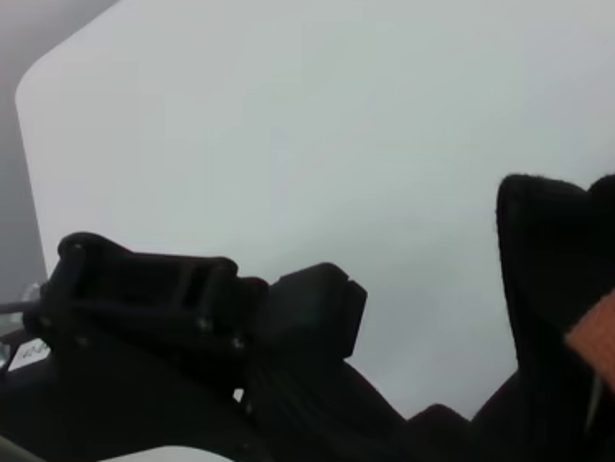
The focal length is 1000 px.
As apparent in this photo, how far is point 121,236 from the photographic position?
0.560 m

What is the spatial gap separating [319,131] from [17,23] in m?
0.317

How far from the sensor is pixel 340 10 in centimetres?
57.2

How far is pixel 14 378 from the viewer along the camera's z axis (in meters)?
0.259

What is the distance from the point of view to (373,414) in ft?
0.681

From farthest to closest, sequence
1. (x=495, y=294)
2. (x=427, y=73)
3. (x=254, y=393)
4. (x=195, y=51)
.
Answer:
(x=195, y=51), (x=427, y=73), (x=495, y=294), (x=254, y=393)

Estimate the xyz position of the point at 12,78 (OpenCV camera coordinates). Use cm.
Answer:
(-21.9, -11.4, 76.7)

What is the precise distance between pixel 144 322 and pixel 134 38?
0.480 meters

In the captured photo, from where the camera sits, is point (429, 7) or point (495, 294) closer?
point (495, 294)

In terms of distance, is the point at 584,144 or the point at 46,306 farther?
the point at 584,144

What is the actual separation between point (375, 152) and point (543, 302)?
297mm

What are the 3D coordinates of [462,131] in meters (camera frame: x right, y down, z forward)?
(0.074, -0.048, 0.470)

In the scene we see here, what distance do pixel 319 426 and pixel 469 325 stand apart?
0.212 m

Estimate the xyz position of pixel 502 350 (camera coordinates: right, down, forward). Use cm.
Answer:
(7.7, 4.8, 39.3)

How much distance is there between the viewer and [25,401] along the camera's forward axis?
0.852ft

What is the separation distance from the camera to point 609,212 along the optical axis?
0.692ft

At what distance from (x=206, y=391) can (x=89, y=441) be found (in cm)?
5.2

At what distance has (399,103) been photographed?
0.504 m

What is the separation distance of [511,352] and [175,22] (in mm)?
363

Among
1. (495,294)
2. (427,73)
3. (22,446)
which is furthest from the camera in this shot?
(427,73)

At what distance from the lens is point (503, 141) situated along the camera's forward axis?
0.453m

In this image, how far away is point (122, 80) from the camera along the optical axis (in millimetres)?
650

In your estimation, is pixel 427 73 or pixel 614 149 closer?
pixel 614 149
